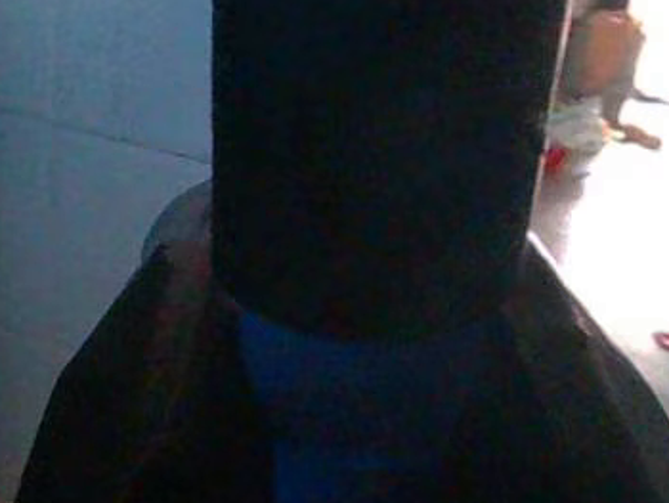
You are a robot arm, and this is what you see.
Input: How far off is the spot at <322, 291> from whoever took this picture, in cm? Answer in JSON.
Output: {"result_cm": 6.4}
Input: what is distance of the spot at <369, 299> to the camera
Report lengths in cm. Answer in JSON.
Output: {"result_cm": 6.5}
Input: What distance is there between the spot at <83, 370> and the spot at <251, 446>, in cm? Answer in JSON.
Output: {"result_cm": 1.6}
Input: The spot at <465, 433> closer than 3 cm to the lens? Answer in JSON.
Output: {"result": false}
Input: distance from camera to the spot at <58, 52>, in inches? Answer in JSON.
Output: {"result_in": 24.5}
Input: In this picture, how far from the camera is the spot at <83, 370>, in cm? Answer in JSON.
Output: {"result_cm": 6.8}
